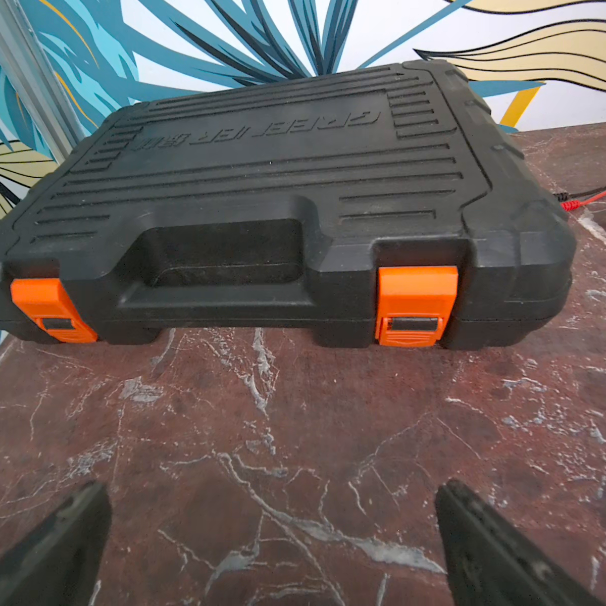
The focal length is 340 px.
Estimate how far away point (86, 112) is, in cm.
41.5
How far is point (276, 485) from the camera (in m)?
0.176
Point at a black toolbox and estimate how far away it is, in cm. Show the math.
Pixel: (240, 207)
Endpoints: (26, 198), (559, 206)
Size in the image = √((559 - 26)² + (206 - 198)²) = 533 px
Actual size ≈ 34.5 cm
Distance from the camera = focal length × actual size / size in the image = 340 × 34.5 / 533 = 22.0 cm
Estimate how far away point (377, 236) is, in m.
0.168
